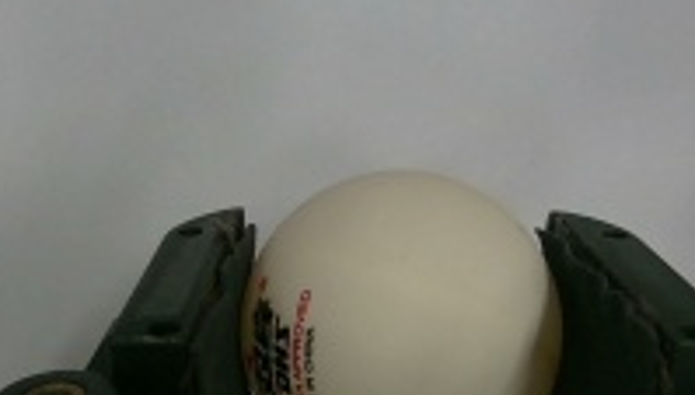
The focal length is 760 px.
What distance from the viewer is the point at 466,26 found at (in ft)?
0.51

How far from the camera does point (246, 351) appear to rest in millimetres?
84

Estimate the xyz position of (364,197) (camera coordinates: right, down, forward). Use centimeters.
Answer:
(0.2, 0.0, 7.7)

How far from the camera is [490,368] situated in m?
0.07

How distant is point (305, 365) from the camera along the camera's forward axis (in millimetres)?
70

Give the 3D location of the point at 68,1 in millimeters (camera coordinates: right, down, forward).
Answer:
(-54, -38, 147)

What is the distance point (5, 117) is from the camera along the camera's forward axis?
139 mm

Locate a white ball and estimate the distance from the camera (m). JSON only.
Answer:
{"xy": [399, 330], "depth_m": 0.068}

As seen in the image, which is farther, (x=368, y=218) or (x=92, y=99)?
(x=92, y=99)

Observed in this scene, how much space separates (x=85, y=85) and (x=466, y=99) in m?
0.07

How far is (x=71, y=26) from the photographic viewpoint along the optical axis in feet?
0.48

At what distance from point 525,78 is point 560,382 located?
8.3 cm

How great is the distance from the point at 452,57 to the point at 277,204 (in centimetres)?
4.7

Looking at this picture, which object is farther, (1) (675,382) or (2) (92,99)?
(2) (92,99)

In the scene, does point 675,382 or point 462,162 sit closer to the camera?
point 675,382

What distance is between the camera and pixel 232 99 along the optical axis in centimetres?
14.5

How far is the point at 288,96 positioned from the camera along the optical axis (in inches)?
5.79

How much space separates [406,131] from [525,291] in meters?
0.08
